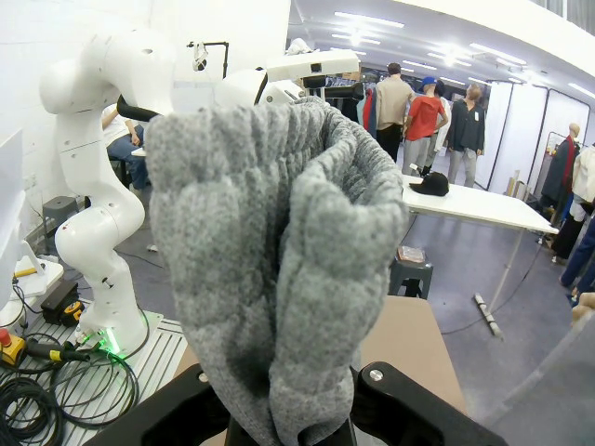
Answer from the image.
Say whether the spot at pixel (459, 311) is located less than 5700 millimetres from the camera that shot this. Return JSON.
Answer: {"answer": true}
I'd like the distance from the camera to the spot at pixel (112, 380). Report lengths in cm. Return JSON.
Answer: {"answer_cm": 68.5}
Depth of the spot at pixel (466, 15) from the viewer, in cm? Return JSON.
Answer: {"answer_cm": 310.8}
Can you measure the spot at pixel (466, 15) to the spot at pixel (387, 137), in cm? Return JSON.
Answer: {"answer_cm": 192.1}
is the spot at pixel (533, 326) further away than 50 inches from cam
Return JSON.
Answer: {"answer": true}
